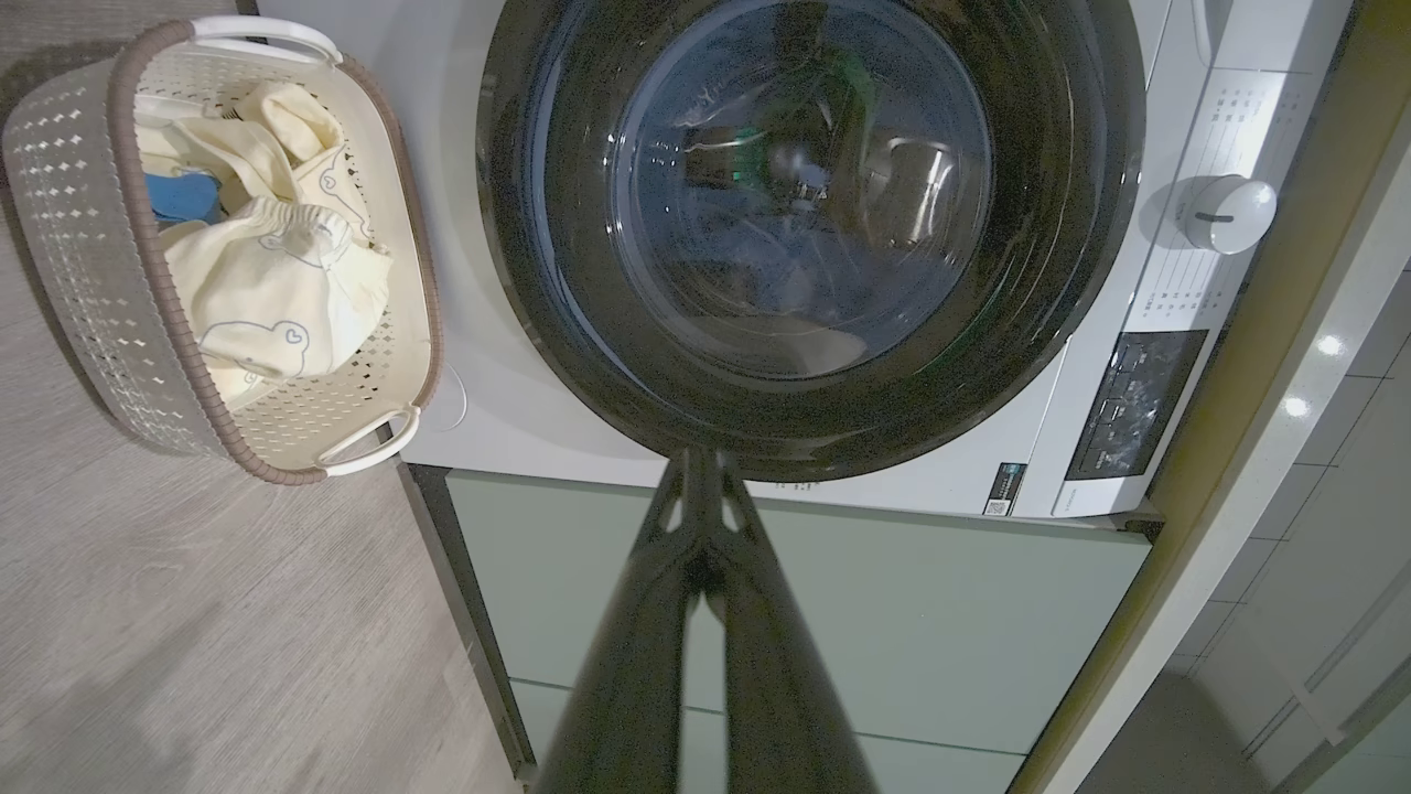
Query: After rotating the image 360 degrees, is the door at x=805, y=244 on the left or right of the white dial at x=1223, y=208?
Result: left
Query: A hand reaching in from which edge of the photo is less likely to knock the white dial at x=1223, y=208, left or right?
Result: left
